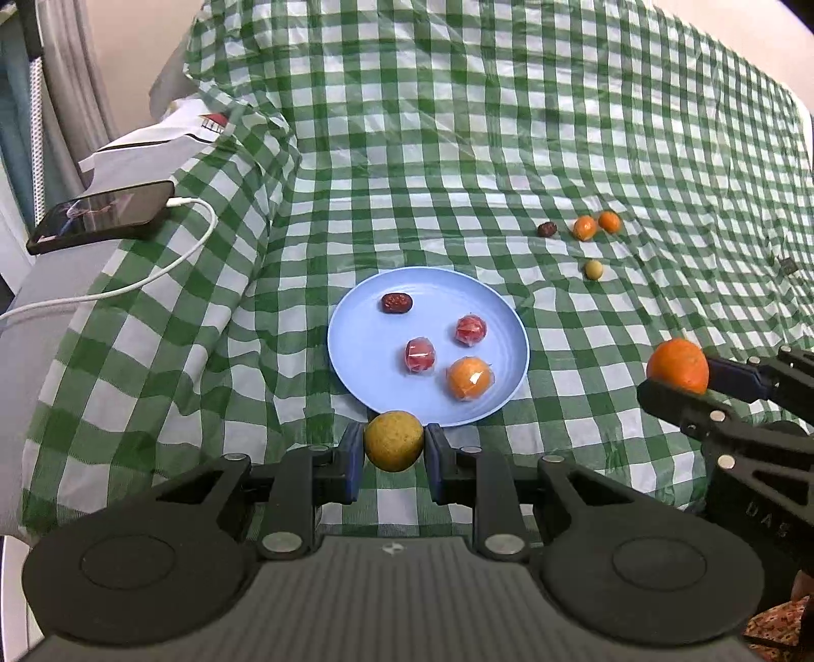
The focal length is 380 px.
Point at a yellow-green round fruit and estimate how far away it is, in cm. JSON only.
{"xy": [395, 441], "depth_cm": 13.5}
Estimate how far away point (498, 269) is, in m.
0.465
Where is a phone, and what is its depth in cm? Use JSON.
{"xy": [102, 214], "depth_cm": 25.3}
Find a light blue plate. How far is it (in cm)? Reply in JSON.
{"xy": [356, 347], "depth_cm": 36.9}
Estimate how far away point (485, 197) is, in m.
0.560
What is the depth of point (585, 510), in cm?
6.5
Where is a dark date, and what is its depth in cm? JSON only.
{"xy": [396, 303], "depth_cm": 39.7}
